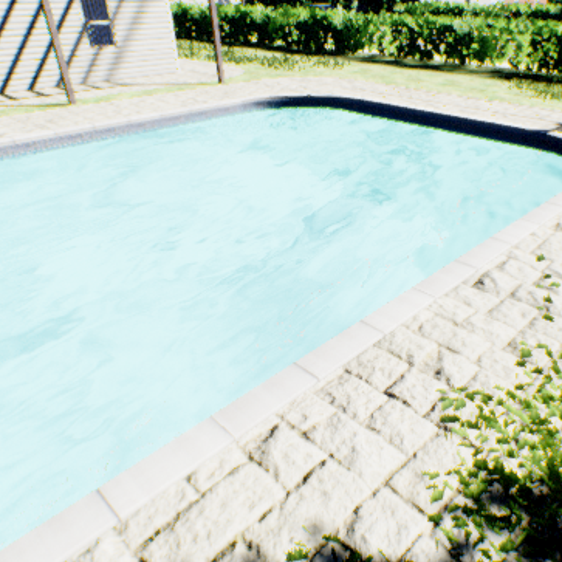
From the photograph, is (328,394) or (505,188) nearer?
(328,394)

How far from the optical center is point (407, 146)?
13.4 m

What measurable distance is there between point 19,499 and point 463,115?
455 inches

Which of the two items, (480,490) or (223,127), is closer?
(480,490)

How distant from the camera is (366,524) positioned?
2.96 meters

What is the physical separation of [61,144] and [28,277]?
121 inches

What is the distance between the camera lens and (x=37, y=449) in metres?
7.09

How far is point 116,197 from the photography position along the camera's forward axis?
43.4 feet

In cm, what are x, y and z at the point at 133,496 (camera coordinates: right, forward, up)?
(-89, 330, -135)

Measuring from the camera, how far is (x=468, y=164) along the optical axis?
12.1 metres

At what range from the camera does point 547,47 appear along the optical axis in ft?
55.4

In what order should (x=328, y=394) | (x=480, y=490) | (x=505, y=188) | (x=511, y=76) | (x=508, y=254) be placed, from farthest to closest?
(x=511, y=76) > (x=505, y=188) > (x=508, y=254) > (x=328, y=394) > (x=480, y=490)

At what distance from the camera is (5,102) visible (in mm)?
15092

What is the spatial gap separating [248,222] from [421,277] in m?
5.37

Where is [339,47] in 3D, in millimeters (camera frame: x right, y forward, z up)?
(2894, 23246, 11103)

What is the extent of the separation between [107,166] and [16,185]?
1.97 m

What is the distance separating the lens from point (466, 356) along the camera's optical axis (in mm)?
4158

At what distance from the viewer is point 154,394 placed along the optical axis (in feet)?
26.0

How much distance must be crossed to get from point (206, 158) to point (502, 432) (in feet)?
40.9

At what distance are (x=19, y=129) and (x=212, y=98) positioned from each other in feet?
16.7

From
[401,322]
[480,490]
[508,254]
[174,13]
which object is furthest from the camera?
[174,13]

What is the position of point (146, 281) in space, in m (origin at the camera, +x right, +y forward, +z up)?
(-2.77, 11.17, 0.01)

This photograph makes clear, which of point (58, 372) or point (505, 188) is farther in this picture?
point (505, 188)
